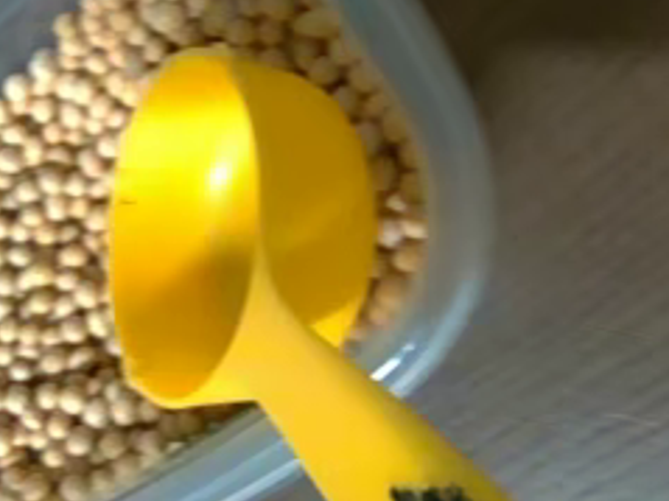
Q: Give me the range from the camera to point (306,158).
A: 167 mm
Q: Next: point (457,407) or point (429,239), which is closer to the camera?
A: Point (429,239)
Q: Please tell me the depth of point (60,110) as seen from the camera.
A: 212 mm
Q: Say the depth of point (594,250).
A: 215 mm
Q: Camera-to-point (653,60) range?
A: 209 mm
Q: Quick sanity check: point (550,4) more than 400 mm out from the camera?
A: Nope
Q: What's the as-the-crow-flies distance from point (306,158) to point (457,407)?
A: 88 mm
